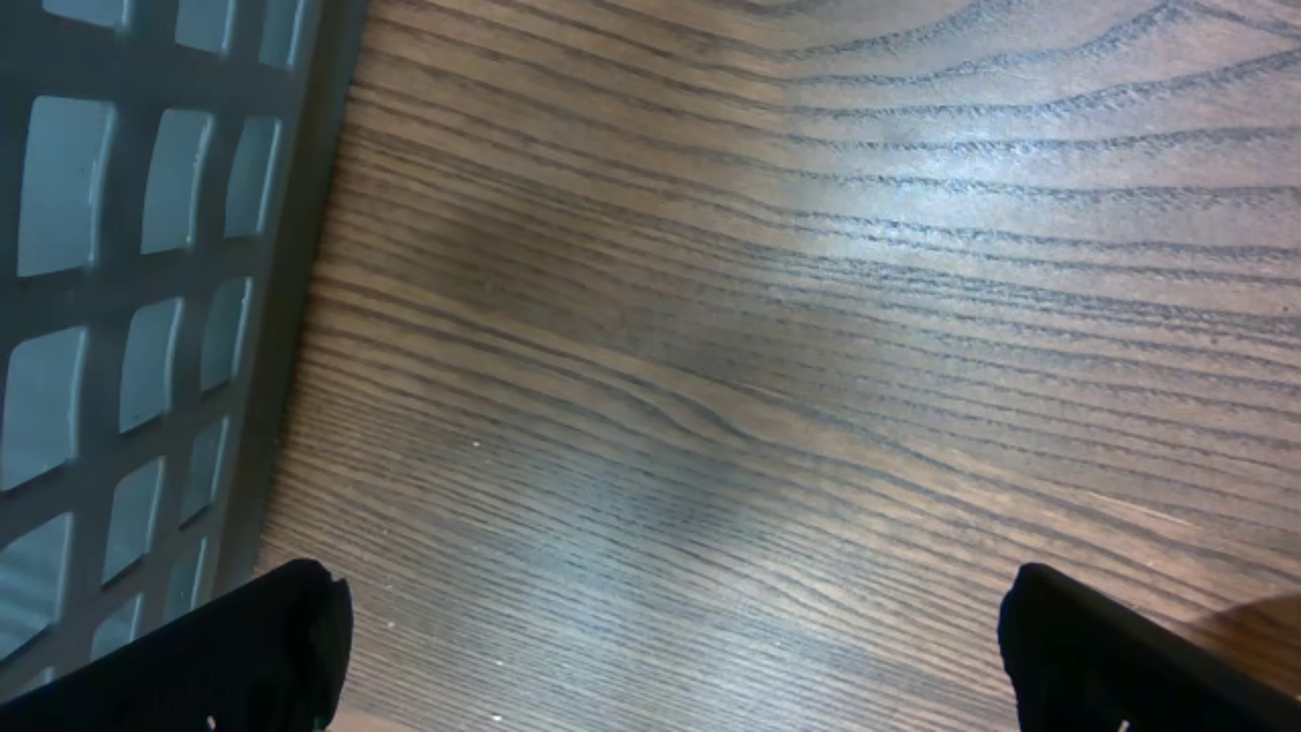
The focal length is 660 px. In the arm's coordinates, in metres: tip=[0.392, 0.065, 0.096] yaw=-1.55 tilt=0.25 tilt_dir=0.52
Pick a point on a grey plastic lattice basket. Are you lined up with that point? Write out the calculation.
Grey plastic lattice basket: pixel (173, 94)
Where the gripper would land: (692, 399)
Error right in the picture ~ -0.082 m
Error up in the picture ~ 0.073 m
Picture right, in the arm's axes = (cos(yaw), sin(yaw)) = (cos(-1.55), sin(-1.55)) = (0.021, -1.000)
Picture up, in the arm's axes = (-sin(yaw), cos(yaw)) = (1.000, 0.021)
Move = error right * picture right + error up * picture up = -0.082 * (0.021, -1.000) + 0.073 * (1.000, 0.021) = (0.071, 0.084) m
New position = tip + move = (0.392, 0.065) + (0.071, 0.084) = (0.463, 0.149) m
Distance to move = sqrt(0.071**2 + 0.084**2) = 0.110 m
Lined up (within 0.02 m)? 0.110 >= 0.02, so no
